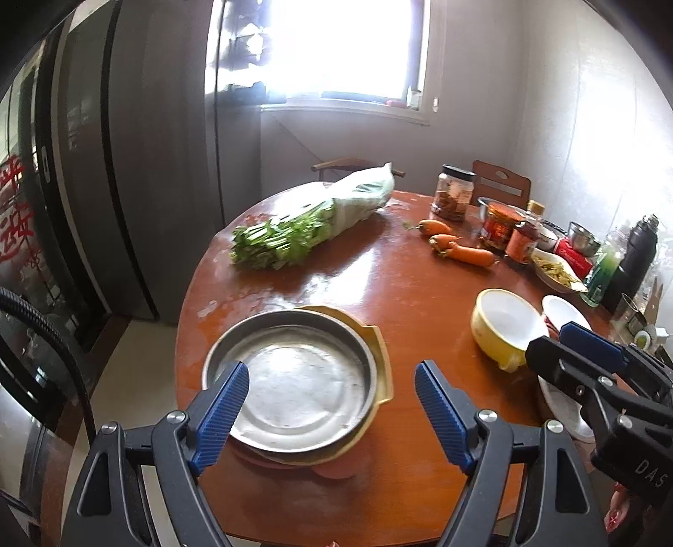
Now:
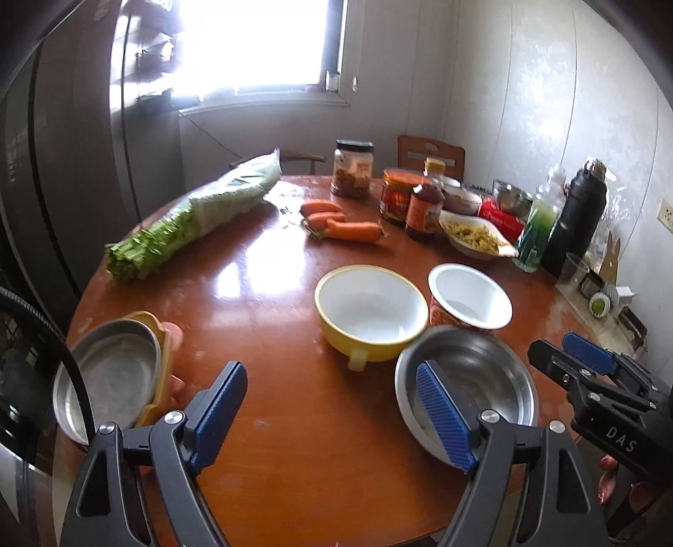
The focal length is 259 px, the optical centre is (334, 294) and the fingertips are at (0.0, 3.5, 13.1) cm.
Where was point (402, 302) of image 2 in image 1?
[525, 321]
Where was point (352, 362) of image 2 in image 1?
[509, 365]
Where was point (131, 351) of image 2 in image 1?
[304, 342]
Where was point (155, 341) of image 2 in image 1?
[356, 337]
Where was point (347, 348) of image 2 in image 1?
[505, 353]
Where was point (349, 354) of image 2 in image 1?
[504, 358]
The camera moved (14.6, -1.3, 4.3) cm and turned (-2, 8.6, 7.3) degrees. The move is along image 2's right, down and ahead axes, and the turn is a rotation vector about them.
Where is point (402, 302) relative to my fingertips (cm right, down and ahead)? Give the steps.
Same point in image 1: (525, 321)
Lens distortion: too large to triangulate
Estimated depth ≈ 27.9 cm
Right of the camera ≈ 7.6 cm
Down from the camera ≈ 0.9 cm
Offset = (right, down, depth) - fingertips = (7.6, 0.9, 27.9) - (0.0, 3.5, 13.1) = (7.6, -2.6, 14.8) cm
Between the fingers? no
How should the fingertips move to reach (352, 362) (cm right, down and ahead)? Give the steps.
Same point in image 1: (509, 365)
Lens distortion: too large to triangulate
Estimated depth ≈ 21.3 cm
Right of the camera ≈ 1.5 cm
Down from the camera ≈ 5.8 cm
Offset = (right, down, depth) - fingertips = (1.5, 5.8, 21.3) - (0.0, 3.5, 13.1) = (1.5, 2.3, 8.2) cm
Between the fingers? no
